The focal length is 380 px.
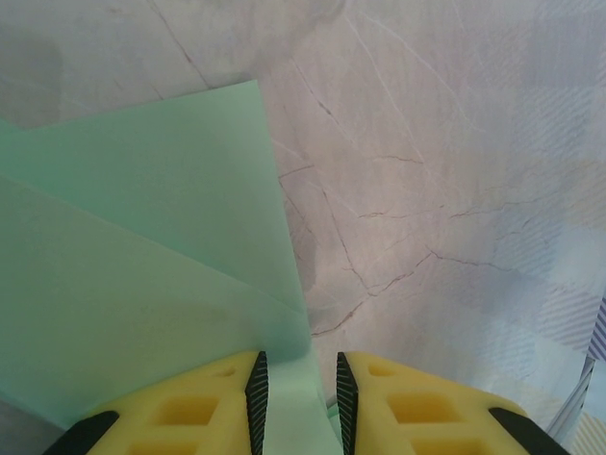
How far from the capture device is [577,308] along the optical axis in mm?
351

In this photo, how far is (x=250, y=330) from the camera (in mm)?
90

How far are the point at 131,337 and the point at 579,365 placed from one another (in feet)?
1.73

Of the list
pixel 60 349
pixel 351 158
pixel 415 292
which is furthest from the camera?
pixel 415 292

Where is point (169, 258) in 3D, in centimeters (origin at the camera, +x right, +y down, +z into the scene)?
(-2.6, 0.6, 7.3)

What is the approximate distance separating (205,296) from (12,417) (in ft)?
0.12

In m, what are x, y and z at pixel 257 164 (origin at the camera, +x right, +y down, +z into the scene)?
(-0.010, -0.014, 0.081)

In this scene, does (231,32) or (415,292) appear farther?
(415,292)

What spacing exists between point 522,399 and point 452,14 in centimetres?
29.4

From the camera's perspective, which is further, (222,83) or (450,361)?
(450,361)

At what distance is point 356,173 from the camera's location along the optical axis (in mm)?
103

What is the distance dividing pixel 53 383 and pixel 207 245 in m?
0.04

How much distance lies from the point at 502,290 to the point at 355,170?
0.14 metres

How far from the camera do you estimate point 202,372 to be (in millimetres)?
76

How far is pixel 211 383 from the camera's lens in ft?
0.24

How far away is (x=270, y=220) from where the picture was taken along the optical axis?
0.09m

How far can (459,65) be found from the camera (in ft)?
0.41

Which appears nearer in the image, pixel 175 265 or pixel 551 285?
pixel 175 265

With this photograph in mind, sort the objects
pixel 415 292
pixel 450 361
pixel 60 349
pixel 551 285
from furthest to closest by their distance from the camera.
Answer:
pixel 551 285
pixel 450 361
pixel 415 292
pixel 60 349

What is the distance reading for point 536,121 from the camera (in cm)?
18.0

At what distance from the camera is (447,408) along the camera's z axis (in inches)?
2.60

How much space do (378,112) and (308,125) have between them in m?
0.03

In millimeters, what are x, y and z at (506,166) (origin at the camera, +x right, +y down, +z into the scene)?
(91, -27, 169)
